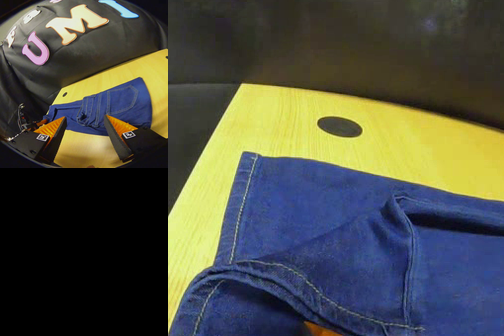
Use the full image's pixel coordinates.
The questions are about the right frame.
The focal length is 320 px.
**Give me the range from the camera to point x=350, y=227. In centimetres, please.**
21.6 cm

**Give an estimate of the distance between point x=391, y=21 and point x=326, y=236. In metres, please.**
0.365 m

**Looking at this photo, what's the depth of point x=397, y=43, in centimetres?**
43.2 cm

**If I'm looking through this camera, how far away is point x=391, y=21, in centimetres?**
40.8 cm

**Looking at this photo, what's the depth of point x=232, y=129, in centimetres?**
34.4 cm

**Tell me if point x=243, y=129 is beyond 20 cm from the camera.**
Yes

